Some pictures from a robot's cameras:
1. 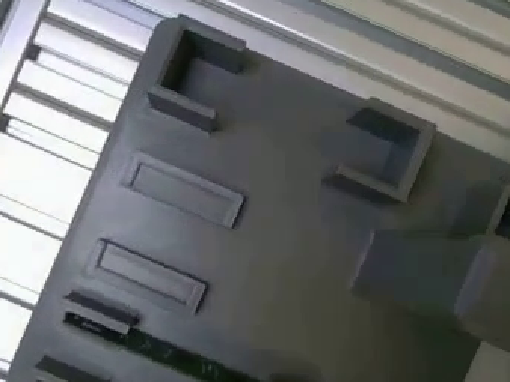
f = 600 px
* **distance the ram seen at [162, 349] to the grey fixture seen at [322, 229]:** 100 millimeters.
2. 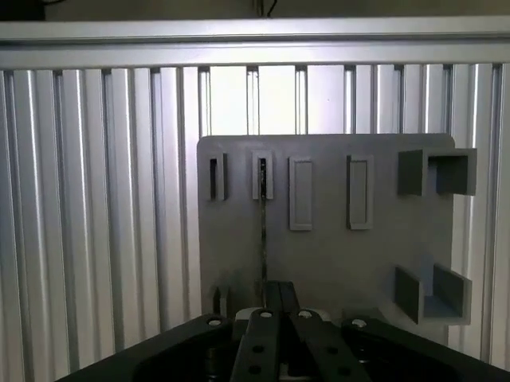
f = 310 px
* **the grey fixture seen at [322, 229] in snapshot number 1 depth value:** 305 millimeters.
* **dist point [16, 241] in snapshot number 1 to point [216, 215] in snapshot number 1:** 105 millimeters.
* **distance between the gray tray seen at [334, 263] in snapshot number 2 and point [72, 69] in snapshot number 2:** 268 millimeters.
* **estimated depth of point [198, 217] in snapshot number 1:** 299 millimeters.
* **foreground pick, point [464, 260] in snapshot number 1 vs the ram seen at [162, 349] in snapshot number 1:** Point [464, 260] in snapshot number 1.
